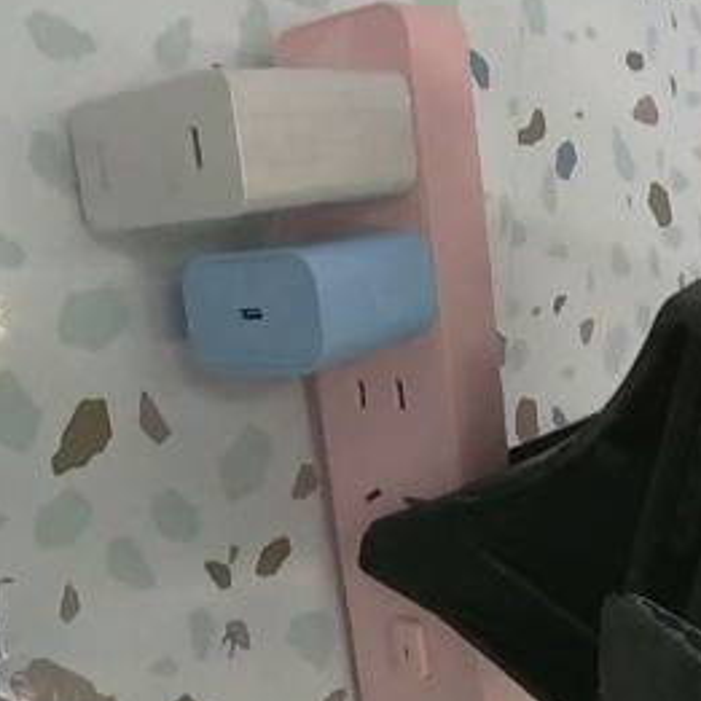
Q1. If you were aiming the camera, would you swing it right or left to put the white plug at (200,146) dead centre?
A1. Left

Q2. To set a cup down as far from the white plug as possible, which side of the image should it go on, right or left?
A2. Right

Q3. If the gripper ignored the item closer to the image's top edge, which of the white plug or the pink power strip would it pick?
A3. The pink power strip

